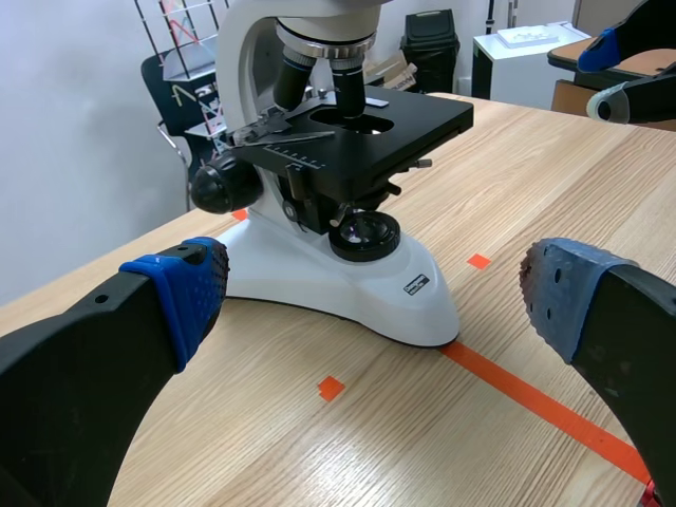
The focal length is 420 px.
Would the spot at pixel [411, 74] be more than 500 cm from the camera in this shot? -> no
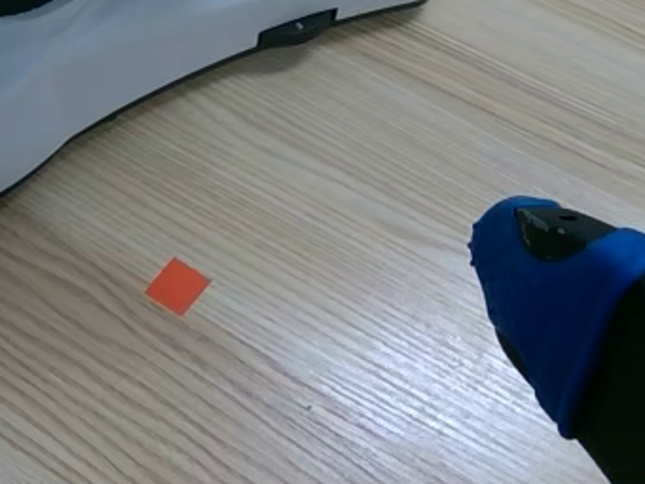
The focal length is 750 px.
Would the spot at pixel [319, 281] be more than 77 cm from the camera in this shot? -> no
